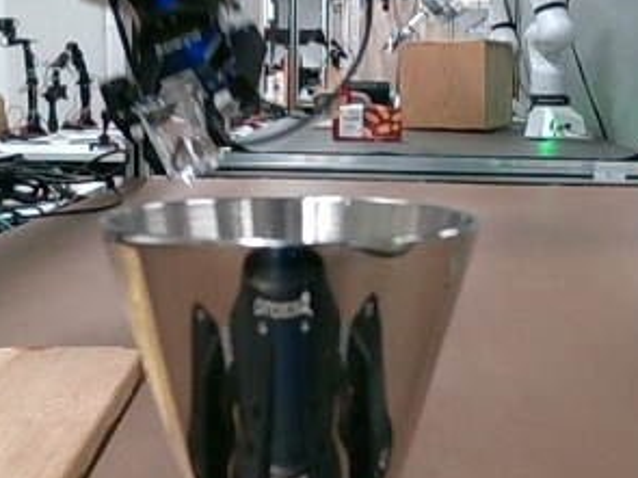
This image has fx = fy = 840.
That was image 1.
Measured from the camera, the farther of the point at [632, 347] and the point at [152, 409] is the point at [632, 347].
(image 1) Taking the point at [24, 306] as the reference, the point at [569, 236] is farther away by 0.321 meters.
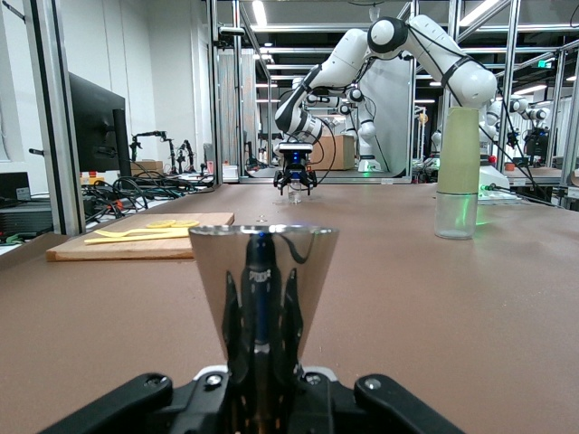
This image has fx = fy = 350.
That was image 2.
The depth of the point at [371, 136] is 2.969 meters.
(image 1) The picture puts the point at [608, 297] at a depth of 0.720 meters.
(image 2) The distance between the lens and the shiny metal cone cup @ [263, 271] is 0.100 meters.
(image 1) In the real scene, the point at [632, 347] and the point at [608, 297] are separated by 0.135 meters, point to point.
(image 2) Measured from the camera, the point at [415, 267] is 0.482 meters away.
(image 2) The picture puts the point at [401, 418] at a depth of 0.096 meters.
